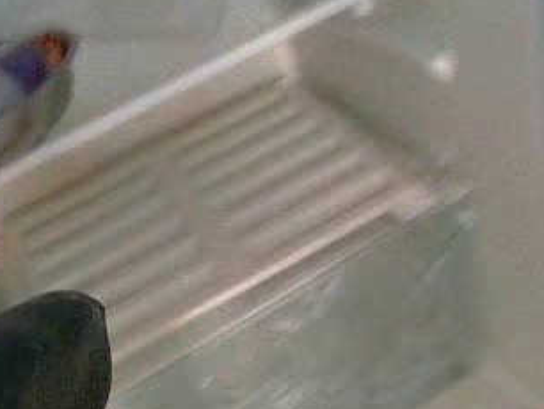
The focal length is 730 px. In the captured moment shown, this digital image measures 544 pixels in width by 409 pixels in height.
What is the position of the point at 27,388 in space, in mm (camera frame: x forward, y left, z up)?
(70, 24, -18)

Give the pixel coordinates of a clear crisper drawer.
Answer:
(272, 377)

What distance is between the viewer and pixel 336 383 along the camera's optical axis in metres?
0.63

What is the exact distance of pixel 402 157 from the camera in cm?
56.5

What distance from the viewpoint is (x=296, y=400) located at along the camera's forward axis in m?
0.61

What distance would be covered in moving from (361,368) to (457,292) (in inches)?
4.36

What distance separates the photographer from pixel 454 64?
1.500 feet

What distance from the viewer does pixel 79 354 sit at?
0.09m

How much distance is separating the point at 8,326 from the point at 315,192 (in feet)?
1.58

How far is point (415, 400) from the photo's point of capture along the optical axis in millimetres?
671

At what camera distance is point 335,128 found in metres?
0.62

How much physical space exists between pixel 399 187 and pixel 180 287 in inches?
7.14

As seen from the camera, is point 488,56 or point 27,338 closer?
point 27,338

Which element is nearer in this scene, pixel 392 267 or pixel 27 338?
pixel 27 338

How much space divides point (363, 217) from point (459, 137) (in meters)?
0.09

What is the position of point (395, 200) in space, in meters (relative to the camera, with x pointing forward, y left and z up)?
(0.547, -0.093, 0.002)

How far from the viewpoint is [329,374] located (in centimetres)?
61.7

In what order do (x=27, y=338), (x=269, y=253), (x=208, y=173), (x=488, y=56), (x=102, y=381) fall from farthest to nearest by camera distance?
1. (x=208, y=173)
2. (x=269, y=253)
3. (x=488, y=56)
4. (x=102, y=381)
5. (x=27, y=338)
